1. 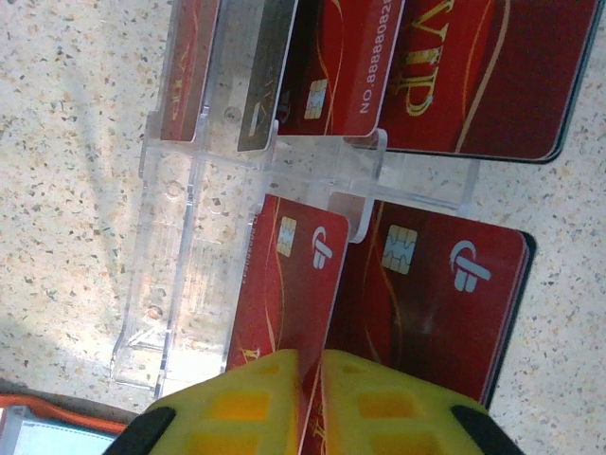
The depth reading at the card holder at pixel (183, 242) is 17.8 centimetres.
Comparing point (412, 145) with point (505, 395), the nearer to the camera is point (412, 145).
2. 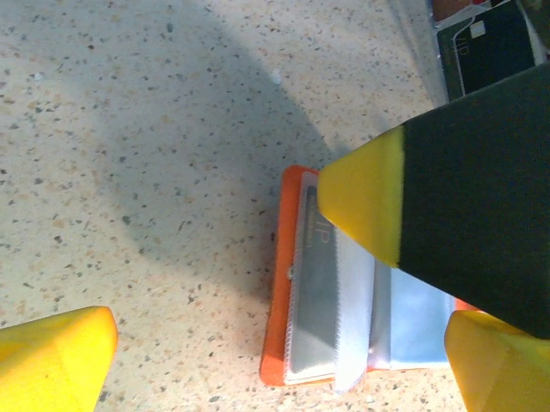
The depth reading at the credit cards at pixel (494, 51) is 23.7 centimetres.
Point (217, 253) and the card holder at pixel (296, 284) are 4.3 centimetres apart.
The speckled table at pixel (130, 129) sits 16.1 centimetres from the camera.
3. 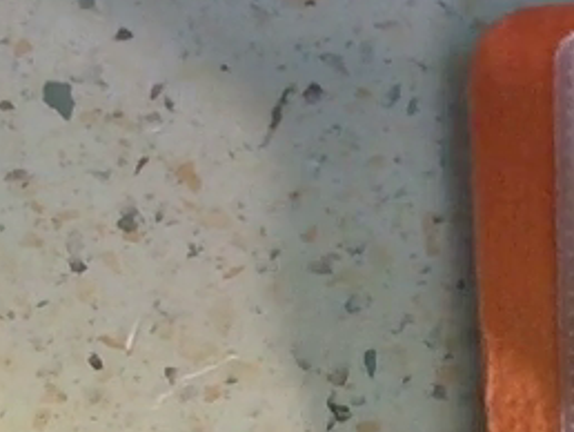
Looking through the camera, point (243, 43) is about 9.7 centimetres away.
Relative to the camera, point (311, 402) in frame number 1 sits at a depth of 8.7 centimetres.
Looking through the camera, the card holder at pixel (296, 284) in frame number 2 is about 15.2 centimetres away.
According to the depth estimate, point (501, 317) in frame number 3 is 10.1 centimetres from the camera.
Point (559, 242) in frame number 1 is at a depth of 19.0 centimetres.
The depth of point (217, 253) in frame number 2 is 16.7 centimetres.
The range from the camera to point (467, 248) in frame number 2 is 7.5 centimetres.
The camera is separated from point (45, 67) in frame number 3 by 9.6 centimetres.
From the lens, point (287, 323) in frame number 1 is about 10.2 centimetres away.
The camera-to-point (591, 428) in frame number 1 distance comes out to 20.7 centimetres.
